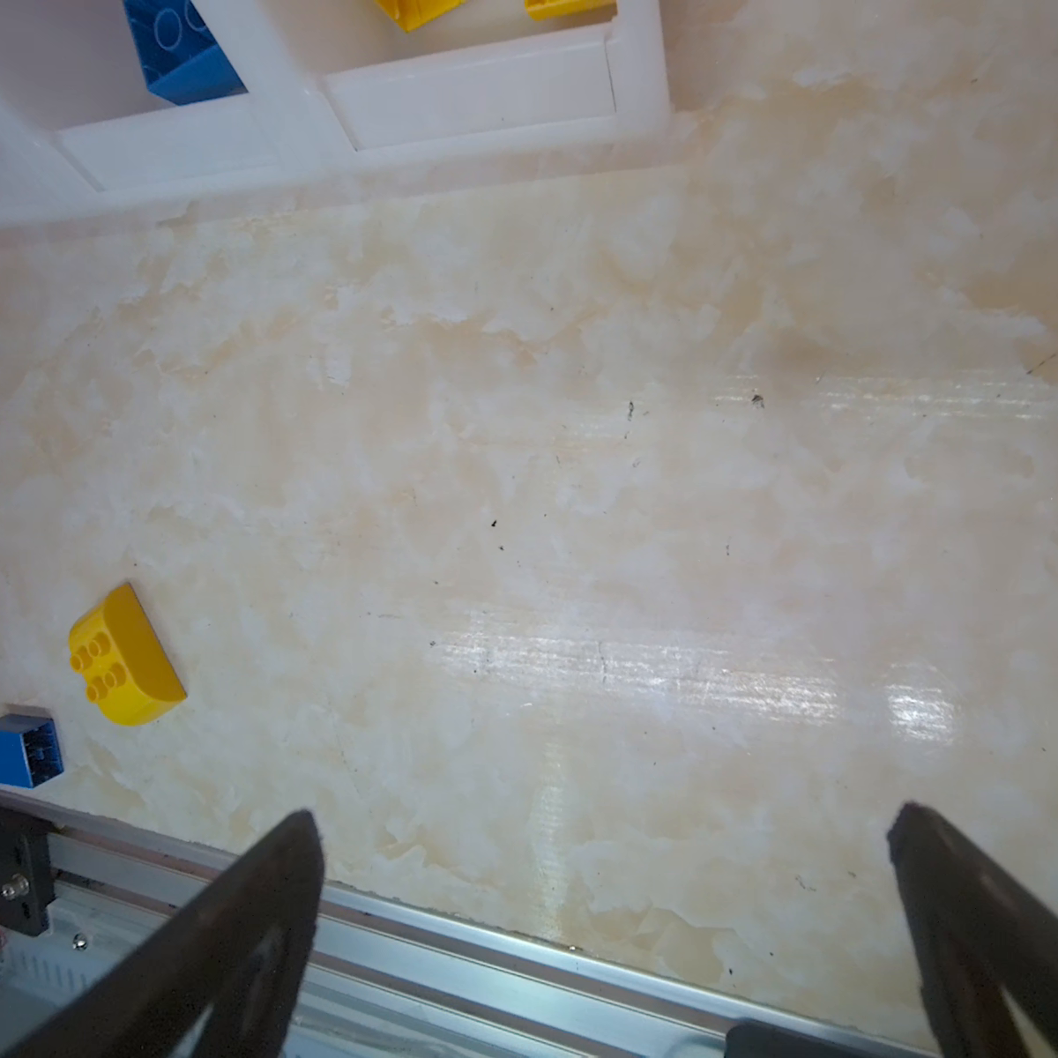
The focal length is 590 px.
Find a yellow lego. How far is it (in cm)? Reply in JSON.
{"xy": [119, 659], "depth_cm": 29.0}
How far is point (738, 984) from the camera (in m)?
0.24
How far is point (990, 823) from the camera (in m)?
0.20
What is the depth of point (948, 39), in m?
0.17
